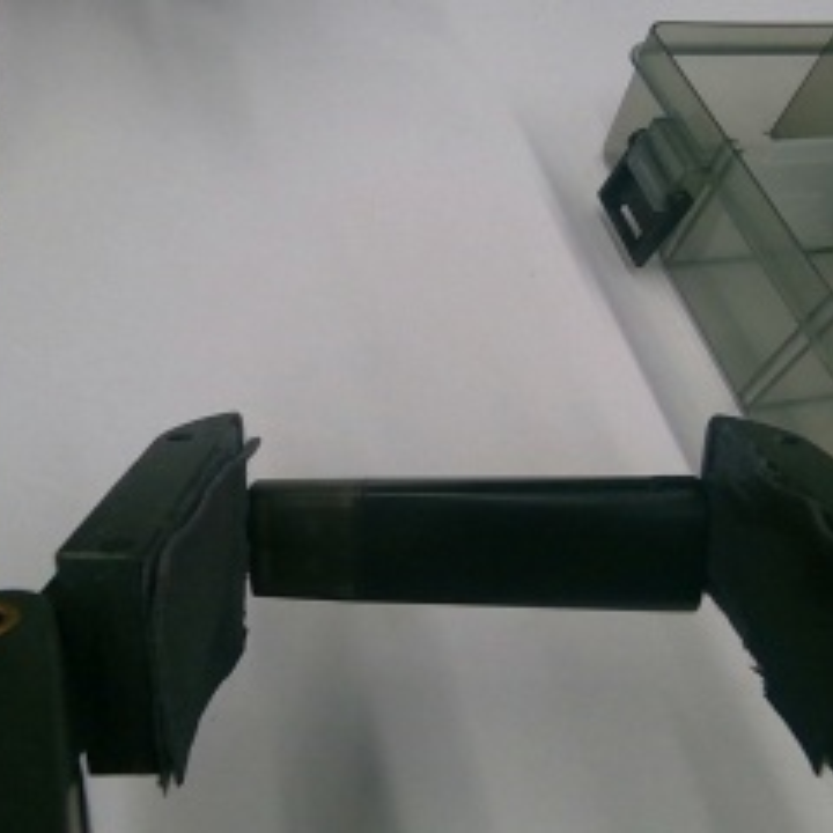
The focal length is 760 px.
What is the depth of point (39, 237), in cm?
18.6
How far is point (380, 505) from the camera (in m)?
0.087
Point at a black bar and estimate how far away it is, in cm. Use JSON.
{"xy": [442, 543], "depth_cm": 8.7}
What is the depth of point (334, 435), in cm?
17.0
